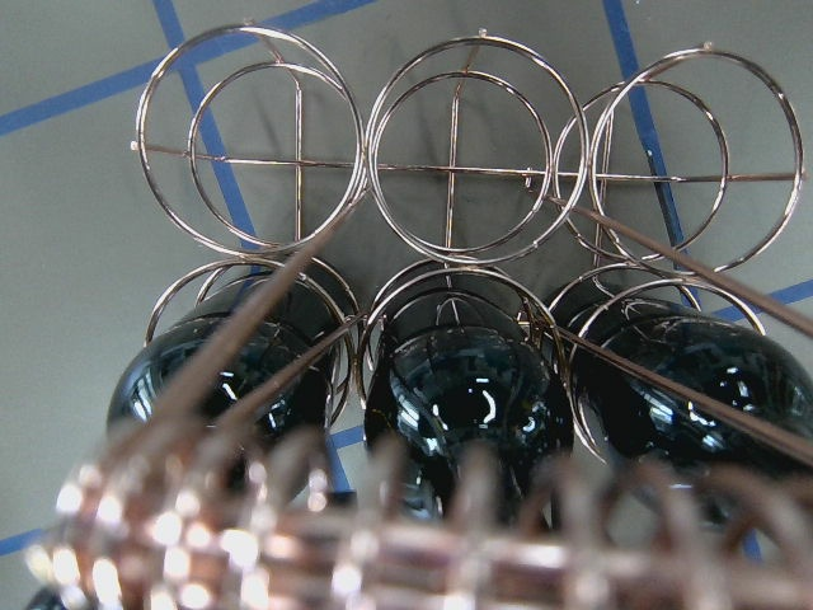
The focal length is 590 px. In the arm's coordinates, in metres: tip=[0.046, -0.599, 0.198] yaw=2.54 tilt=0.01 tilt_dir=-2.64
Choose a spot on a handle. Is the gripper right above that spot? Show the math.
Handle: pixel (382, 548)
Going straight down, the gripper lands at: (451, 510)
Gap right in the picture ~ -0.016 m
Gap up in the picture ~ 0.017 m (measured parallel to the ground, though from here the point appears below the landing spot)
Picture right, in the arm's axes = (cos(yaw), sin(yaw)) = (cos(2.54), sin(2.54)) = (-0.824, 0.566)
Picture up, in the arm's axes = (-sin(yaw), cos(yaw)) = (-0.566, -0.824)
Move = gap right * picture right + gap up * picture up = -0.016 * (-0.824, 0.566) + 0.017 * (-0.566, -0.824) = (0.004, -0.023) m
Target = tip + move = (0.046, -0.599) + (0.004, -0.023) = (0.050, -0.622) m
Length of the move = sqrt(0.004**2 + (-0.023)**2) = 0.023 m
Lined up (within 0.02 m)? 0.023 >= 0.02, so no
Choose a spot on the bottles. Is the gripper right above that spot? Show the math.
Bottles: pixel (464, 395)
Going straight down, the gripper lands at: (451, 510)
Gap right in the picture ~ 0.006 m
Gap up in the picture ~ 0.027 m
Picture right, in the arm's axes = (cos(yaw), sin(yaw)) = (cos(2.54), sin(2.54)) = (-0.824, 0.566)
Picture up, in the arm's axes = (-sin(yaw), cos(yaw)) = (-0.566, -0.824)
Move = gap right * picture right + gap up * picture up = 0.006 * (-0.824, 0.566) + 0.027 * (-0.566, -0.824) = (-0.020, -0.019) m
Target = tip + move = (0.046, -0.599) + (-0.020, -0.019) = (0.026, -0.618) m
Length of the move = sqrt((-0.020)**2 + (-0.019)**2) = 0.028 m
Lined up (within 0.02 m)? 0.028 >= 0.02, so no
